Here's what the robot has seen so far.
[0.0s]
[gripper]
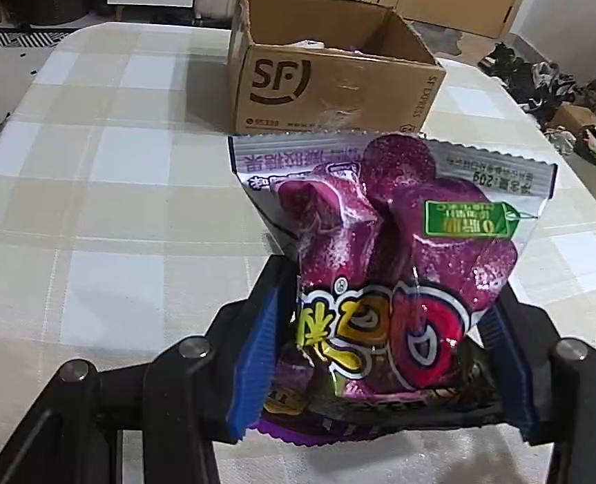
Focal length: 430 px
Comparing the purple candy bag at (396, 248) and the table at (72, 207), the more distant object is the table.
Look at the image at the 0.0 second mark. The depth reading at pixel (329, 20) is 54 cm.
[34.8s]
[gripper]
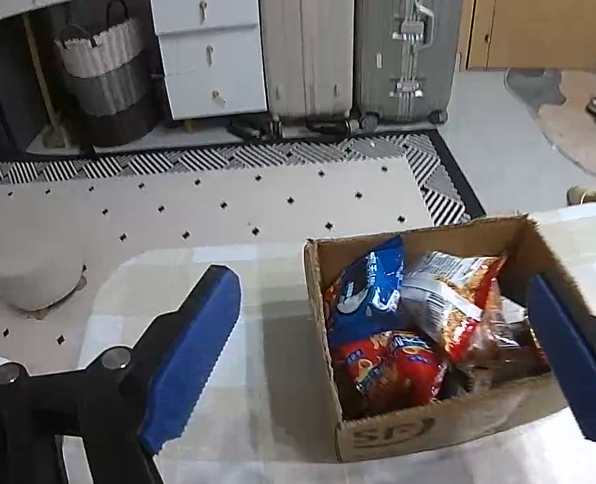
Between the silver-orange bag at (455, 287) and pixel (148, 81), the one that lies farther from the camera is pixel (148, 81).
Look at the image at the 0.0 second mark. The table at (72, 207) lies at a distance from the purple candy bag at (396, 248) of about 35 cm.
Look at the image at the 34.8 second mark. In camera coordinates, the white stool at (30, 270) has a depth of 125 cm.
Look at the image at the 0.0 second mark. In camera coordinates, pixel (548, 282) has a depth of 36 cm.
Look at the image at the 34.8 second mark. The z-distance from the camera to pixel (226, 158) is 161 cm.
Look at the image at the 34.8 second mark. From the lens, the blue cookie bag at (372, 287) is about 34 cm away.
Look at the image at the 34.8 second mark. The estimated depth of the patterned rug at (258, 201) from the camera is 140 cm.
